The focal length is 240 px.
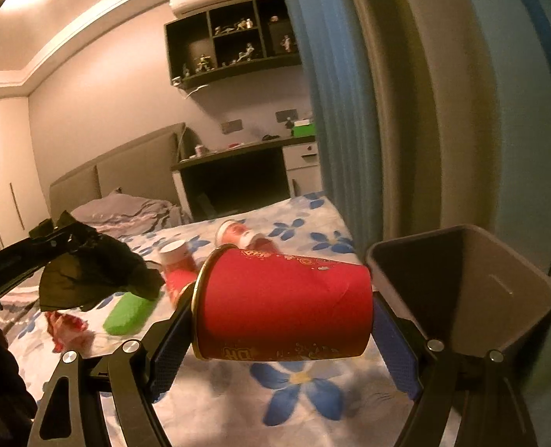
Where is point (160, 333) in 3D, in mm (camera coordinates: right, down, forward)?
(-43, 40, 76)

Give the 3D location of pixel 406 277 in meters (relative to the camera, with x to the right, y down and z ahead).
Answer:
(0.209, 0.084, 0.338)

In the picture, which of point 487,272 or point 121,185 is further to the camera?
point 121,185

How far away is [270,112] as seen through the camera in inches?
72.29

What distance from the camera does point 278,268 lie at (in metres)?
0.113

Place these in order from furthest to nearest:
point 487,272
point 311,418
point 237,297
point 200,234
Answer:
point 200,234 → point 487,272 → point 311,418 → point 237,297

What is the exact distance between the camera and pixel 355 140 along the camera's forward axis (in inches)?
26.68

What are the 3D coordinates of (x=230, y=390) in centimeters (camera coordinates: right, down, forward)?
(-4.7, 16.7, 19.8)

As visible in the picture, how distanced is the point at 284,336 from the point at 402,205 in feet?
1.501

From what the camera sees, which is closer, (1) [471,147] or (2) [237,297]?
(2) [237,297]

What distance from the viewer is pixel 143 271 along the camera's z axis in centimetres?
18.8

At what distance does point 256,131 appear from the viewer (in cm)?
189.4

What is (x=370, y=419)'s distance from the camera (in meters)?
0.141

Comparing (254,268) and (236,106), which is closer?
(254,268)

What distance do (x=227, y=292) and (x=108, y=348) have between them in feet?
1.044

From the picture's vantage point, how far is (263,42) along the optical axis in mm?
1380

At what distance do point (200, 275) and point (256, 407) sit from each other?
16.3 cm

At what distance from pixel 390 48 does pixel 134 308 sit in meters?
0.645

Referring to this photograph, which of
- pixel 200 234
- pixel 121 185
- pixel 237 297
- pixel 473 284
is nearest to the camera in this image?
pixel 237 297

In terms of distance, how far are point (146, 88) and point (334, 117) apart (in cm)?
177.3

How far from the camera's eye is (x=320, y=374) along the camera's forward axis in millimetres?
202

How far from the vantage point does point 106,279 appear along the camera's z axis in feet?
0.541

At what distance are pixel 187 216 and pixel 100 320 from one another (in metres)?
1.255
